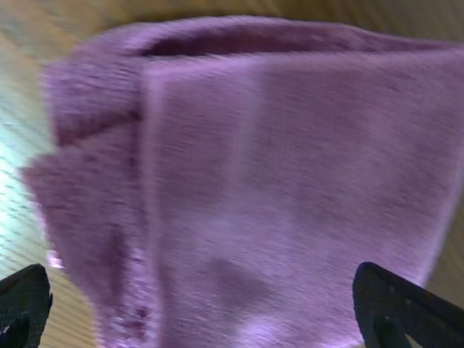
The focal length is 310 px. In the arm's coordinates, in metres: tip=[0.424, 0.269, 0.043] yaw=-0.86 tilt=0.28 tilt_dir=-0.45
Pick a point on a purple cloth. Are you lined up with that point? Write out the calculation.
Purple cloth: at (255, 167)
Going straight down, the gripper lands at: (173, 229)
Gap right in the picture ≈ 0.037 m
Gap up in the picture ≈ 0.023 m
Picture right, in the arm's axes = (cos(yaw), sin(yaw)) = (cos(-0.86), sin(-0.86)) = (0.652, -0.758)
Picture up, in the arm's axes = (-sin(yaw), cos(yaw)) = (0.758, 0.652)
Move = gap right × picture right + gap up × picture up = 0.037 × (0.652, -0.758) + 0.023 × (0.758, 0.652) = (0.042, -0.013) m
Goal = tip + move = (0.424, 0.269) + (0.042, -0.013) = (0.466, 0.256) m
Distance to move = √(0.042² + (-0.013)²) = 0.044 m
Lined up (within 0.02 m)? 0.044 ≥ 0.02, so no
